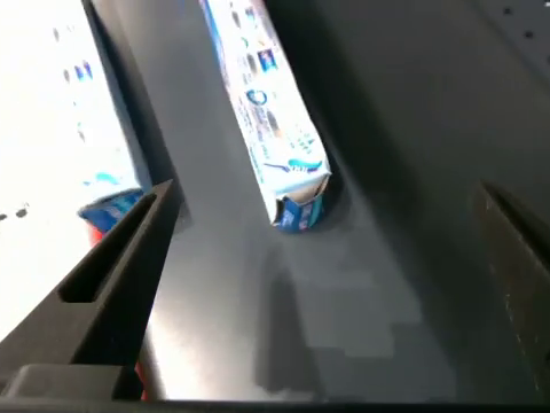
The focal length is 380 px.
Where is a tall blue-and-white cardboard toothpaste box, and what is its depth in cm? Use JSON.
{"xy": [288, 155], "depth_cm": 18.8}
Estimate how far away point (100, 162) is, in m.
0.187
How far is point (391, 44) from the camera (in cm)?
27.2
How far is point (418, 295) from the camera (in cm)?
19.6
